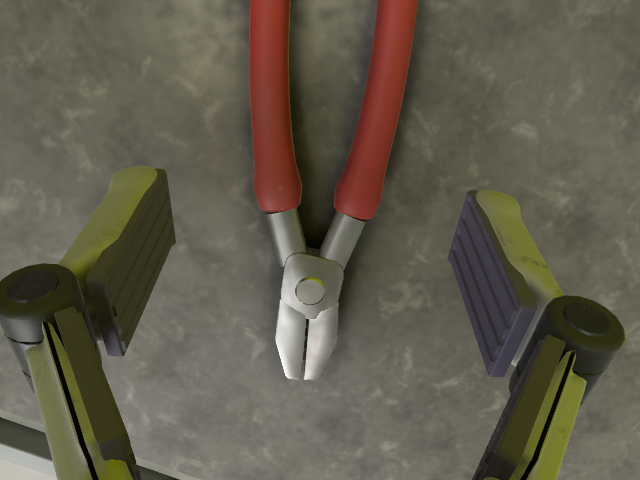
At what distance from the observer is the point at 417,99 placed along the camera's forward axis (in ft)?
0.597

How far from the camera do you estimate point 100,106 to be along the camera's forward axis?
181 mm

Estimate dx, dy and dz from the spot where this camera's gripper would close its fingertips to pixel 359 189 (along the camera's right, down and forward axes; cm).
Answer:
(1.5, -1.5, 4.0)

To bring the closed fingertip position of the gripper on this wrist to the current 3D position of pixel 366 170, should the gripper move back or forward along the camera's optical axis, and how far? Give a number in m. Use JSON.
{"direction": "forward", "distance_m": 0.039}

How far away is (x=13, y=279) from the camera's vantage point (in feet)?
0.311

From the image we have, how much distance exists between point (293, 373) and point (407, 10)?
0.461 feet

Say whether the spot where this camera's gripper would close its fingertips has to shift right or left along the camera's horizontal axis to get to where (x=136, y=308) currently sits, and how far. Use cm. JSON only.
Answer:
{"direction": "left", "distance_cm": 4.2}

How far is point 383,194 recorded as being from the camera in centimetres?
19.3

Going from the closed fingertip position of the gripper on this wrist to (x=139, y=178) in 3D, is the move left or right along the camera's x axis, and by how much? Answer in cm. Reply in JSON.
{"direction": "left", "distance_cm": 4.4}

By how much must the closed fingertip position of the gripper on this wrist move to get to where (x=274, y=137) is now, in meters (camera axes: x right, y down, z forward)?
(-0.014, -0.032, 0.035)

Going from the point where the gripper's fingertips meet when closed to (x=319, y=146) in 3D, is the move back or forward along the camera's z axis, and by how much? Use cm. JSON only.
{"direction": "forward", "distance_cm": 5.1}

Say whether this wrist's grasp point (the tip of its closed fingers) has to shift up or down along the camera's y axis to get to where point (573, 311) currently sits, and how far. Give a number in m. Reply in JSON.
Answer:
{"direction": "down", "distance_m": 0.017}

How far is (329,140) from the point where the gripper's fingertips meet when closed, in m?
0.061

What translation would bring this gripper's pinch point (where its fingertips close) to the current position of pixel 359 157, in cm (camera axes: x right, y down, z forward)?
(1.5, -2.6, 3.8)

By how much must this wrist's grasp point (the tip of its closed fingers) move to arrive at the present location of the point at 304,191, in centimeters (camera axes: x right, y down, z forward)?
(-0.5, -1.5, 5.6)

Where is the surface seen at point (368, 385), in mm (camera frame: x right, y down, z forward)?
(22, 65, 221)

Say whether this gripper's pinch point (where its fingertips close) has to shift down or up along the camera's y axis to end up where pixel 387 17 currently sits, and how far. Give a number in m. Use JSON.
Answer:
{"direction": "up", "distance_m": 0.069}

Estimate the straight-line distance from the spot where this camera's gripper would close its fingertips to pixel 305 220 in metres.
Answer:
0.060
